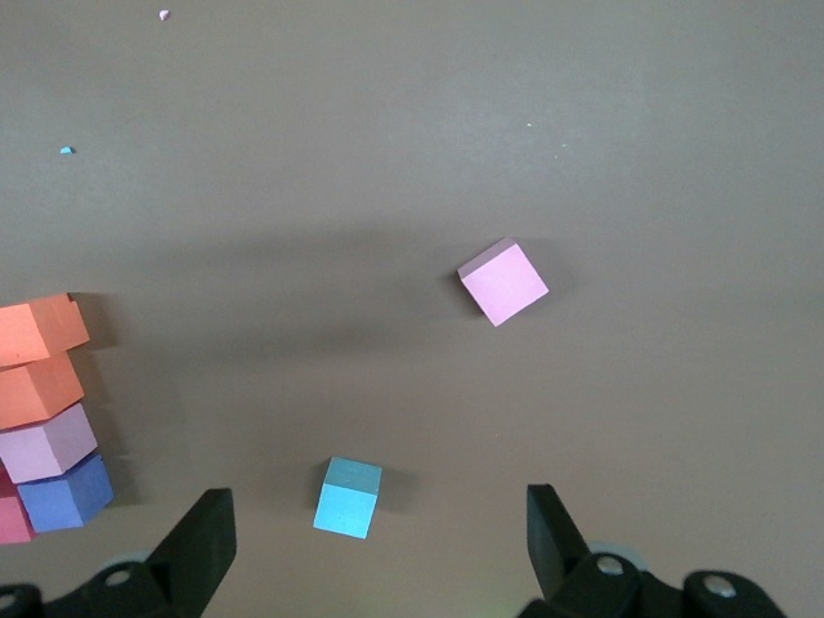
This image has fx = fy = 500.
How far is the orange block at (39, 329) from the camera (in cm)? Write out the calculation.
True size ~ 5.9 cm
Endpoints: (33, 300), (45, 356)
Size in pixels = sqrt((45 - 33)**2 + (356 - 300)**2) = 57 px
Depth = focal length * true size / size in pixels = 500 * 5.9 / 57 = 51.8 cm
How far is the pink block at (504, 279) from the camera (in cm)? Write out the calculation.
True size ~ 6.3 cm
Endpoints: (475, 299), (530, 262)
Size in pixels = sqrt((530 - 475)**2 + (299 - 262)**2) = 66 px
Depth = focal length * true size / size in pixels = 500 * 6.3 / 66 = 47.7 cm
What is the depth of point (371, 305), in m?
0.551
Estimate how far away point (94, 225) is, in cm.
53.7
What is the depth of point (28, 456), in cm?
53.5
